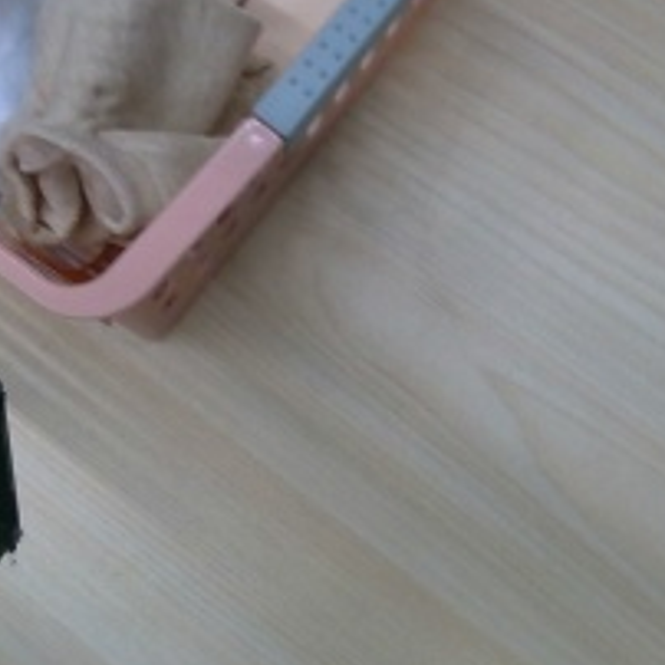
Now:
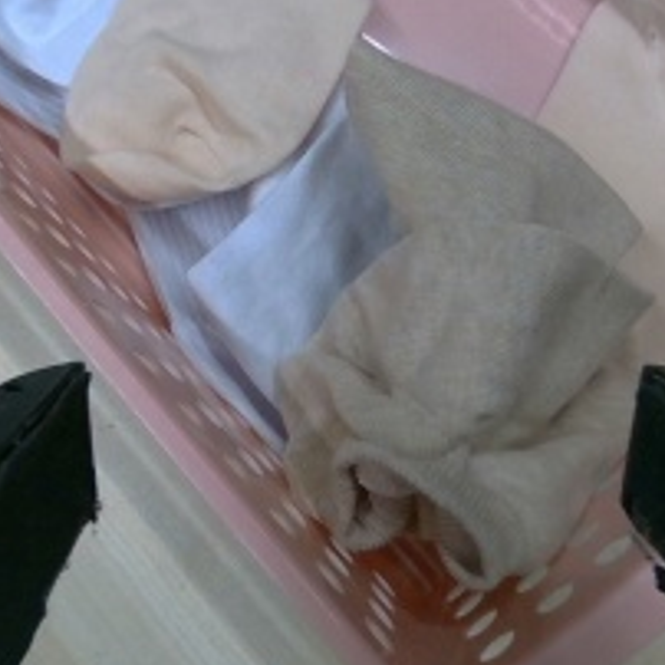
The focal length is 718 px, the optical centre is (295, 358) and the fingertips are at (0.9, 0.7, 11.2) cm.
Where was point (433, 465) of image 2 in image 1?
[68, 130]
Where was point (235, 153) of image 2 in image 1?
out of view
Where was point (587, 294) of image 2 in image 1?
[190, 13]
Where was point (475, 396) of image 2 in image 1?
[86, 71]
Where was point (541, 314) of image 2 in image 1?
[138, 14]
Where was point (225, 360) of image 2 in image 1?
out of view
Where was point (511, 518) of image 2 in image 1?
[138, 166]
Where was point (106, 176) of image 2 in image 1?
out of view
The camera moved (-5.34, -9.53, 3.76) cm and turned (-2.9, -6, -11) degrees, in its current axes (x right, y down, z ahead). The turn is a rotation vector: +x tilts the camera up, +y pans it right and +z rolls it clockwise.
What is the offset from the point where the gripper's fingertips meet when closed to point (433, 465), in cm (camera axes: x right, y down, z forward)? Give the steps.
Match in image 1: (68, 130)
Lens distortion: small
Corrected for the turn = (68, 130) rotated by (2.9, 6, 11) degrees = (195, 63)
Disparity in y = 63 - 465 = -402 px
Pixels from centre = 63 - 358 = -295 px
Depth = (focal length * move down - pixels from centre * move ahead) / disparity = (718 * (-9.53) - (-295) * 3.76) / (-402) = (-6842.54 - (-1109.2)) / (-402) = -5733.34 / (-402) = 14.3 cm
Right of the camera = (x - centre x) * depth / focal length = (433 - 295) * 14.3 / 718 = 2.7 cm
Down from the camera = (y - centre y) * depth / focal length = (465 - 358) * 14.3 / 718 = 2.1 cm
From the fingertips = (right, down, depth) - fingertips = (2.7, 2.1, 14.3) - (0.9, 0.7, 11.2) = (1.8, 1.4, 3.1) cm
Is that point where the fingertips would close? no
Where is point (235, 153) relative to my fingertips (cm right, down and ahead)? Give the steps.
Match in image 1: out of view, so can't triangulate
Depth ~ 20.7 cm
Right of the camera = (x - centre x) * depth / focal length = (235 - 295) * 20.7 / 718 = -1.7 cm
Down from the camera = (y - centre y) * depth / focal length = (153 - 358) * 20.7 / 718 = -5.9 cm
From the fingertips = (right, down, depth) - fingertips = (-1.7, -5.9, 20.7) - (0.9, 0.7, 11.2) = (-2.6, -6.6, 9.5) cm
Is that point where the fingertips would close? no
